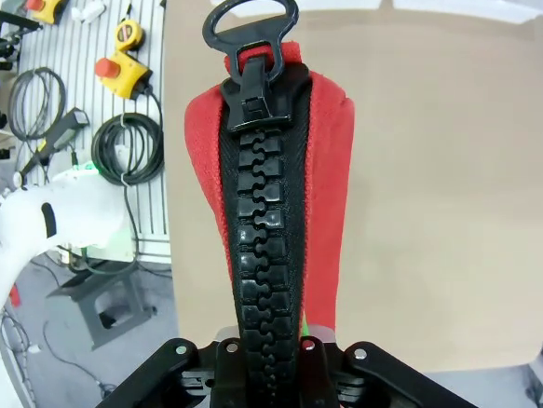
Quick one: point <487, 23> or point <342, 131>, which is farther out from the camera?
Point <487, 23>

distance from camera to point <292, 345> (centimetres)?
9.4 cm

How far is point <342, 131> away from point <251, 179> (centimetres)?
5.9 cm

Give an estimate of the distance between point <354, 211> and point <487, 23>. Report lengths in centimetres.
32.7 cm

